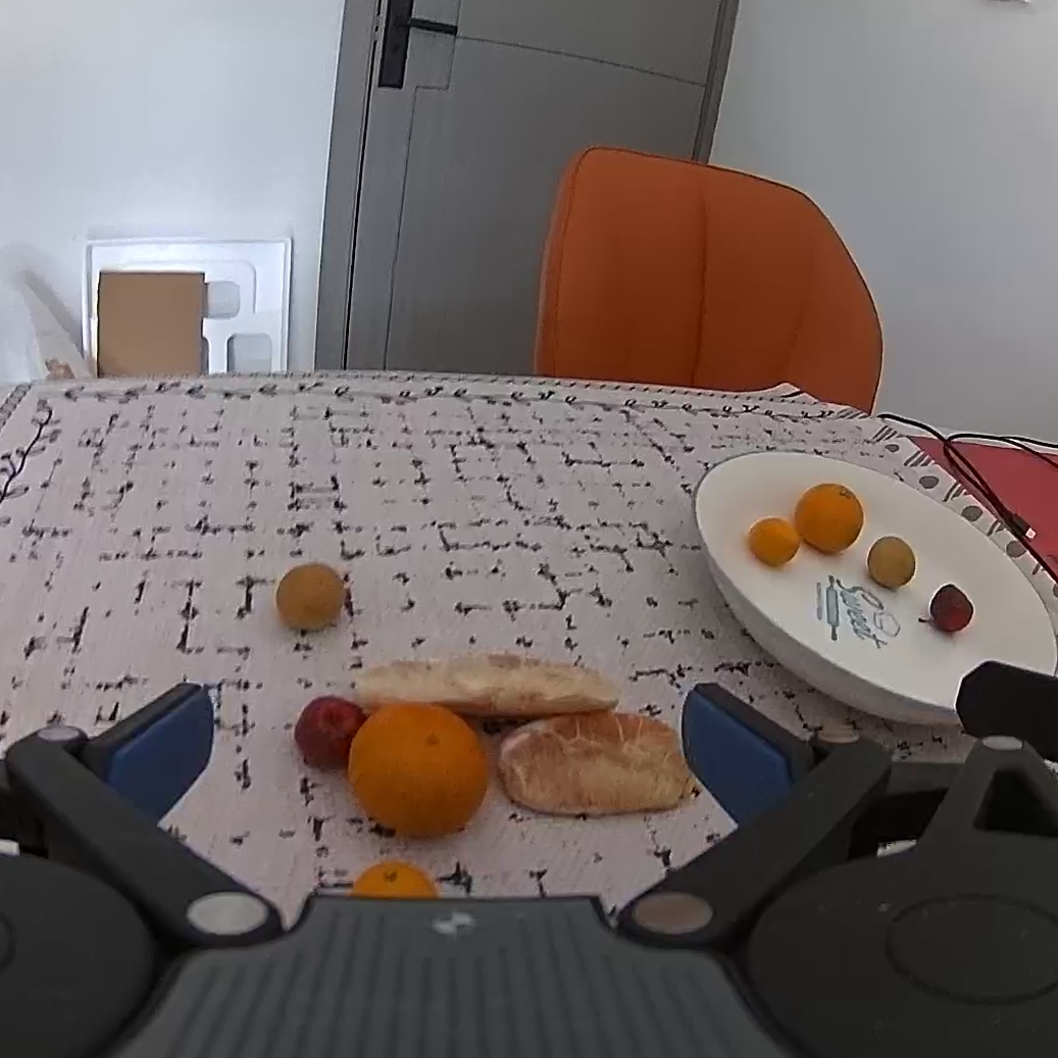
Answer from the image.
What is the direct line distance between the counter at (134, 485) and the red fruit at (324, 732)?
(a) 0.197 m (b) 0.070 m (c) 0.117 m
a
What is the direct line distance between the smaller orange fruit at (394, 879) and the white plate at (787, 638)?
(a) 0.174 m (b) 0.092 m (c) 0.329 m (d) 0.049 m
a
The smaller orange fruit at (394, 879) vs the counter at (134, 485), which is nearer the lens?
(a) the counter (b) the smaller orange fruit
b
The brown round fruit at (309, 597) — how wide is it in reality?
(a) 0.050 m (b) 0.015 m (c) 0.027 m
c
